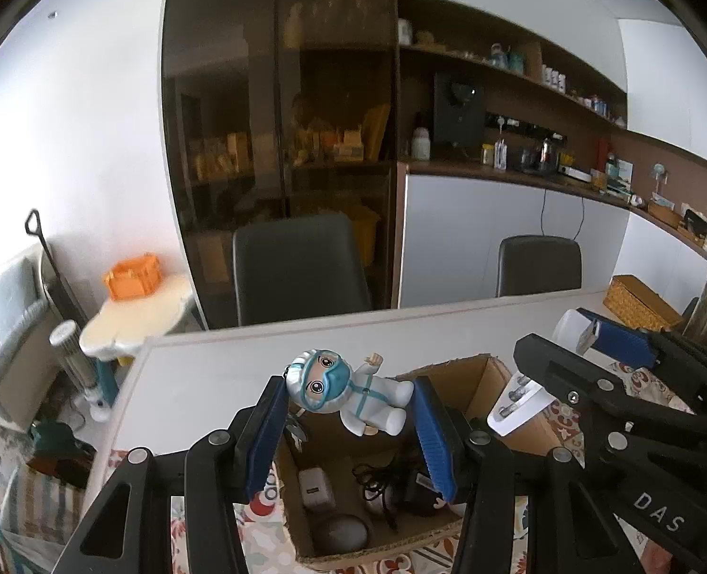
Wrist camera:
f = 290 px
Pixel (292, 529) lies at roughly 5.6 inches from the camera.
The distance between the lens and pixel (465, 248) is 42.5 inches.
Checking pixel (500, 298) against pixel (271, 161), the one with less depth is pixel (500, 298).
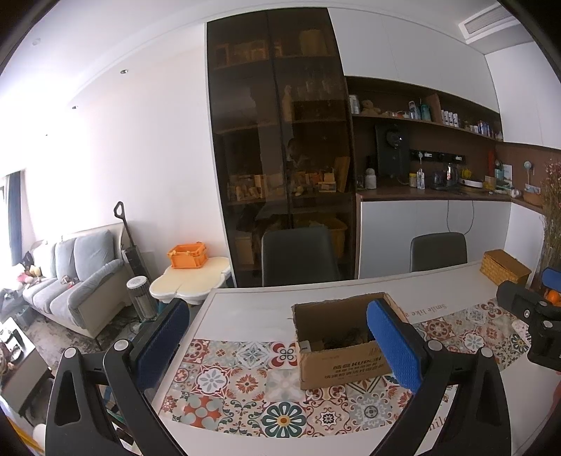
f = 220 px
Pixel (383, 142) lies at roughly 52.0 inches from the camera.
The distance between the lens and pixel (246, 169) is 50.2 inches.
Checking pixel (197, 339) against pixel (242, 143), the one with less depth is pixel (197, 339).
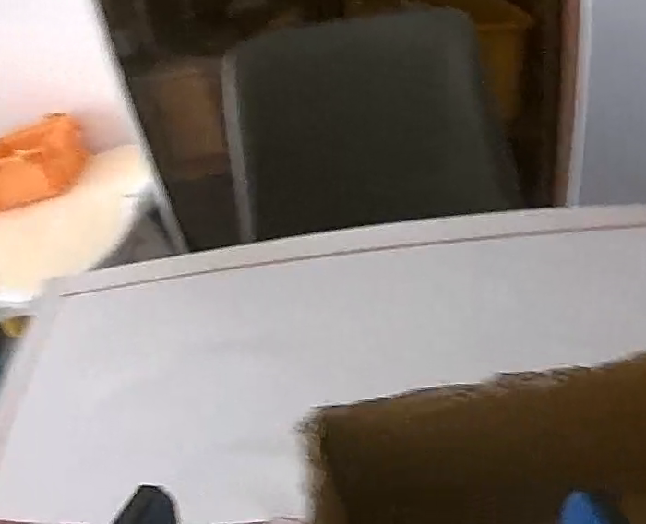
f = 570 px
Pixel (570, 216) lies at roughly 20.4 inches from the camera.
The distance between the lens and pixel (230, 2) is 38.8 inches.
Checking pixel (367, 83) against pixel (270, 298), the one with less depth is pixel (270, 298).
